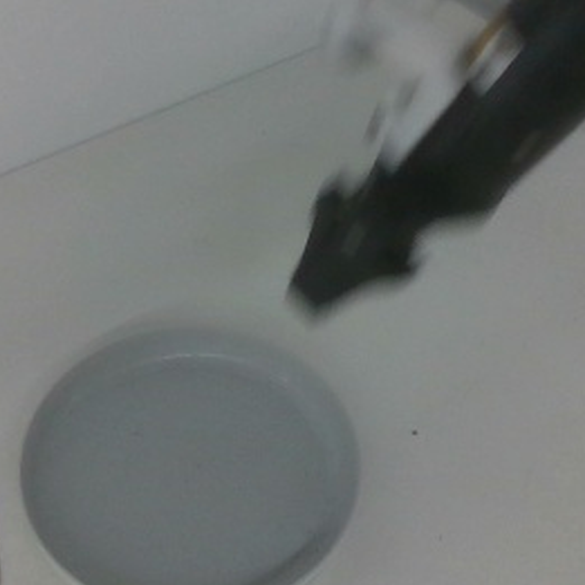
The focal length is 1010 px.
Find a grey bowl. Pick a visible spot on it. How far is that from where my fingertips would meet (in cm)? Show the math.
Where the fingertips would meet: pixel (302, 520), depth ≈ 11.9 cm
Grey bowl: pixel (191, 453), depth ≈ 60.6 cm
Ahead = object depth - fingertip depth = 60.6 - 11.9 = 48.7 cm
Right of the fingertips ≈ -5.0 cm
Down from the fingertips ≈ 8.7 cm
Distance = sqrt(ahead^2 + right^2 + down^2) = sqrt(48.7^2 + (-5.0)^2 + 8.7^2) = 49.7 cm
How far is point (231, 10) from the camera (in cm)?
80.7
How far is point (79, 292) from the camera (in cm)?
69.3
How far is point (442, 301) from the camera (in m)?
0.70
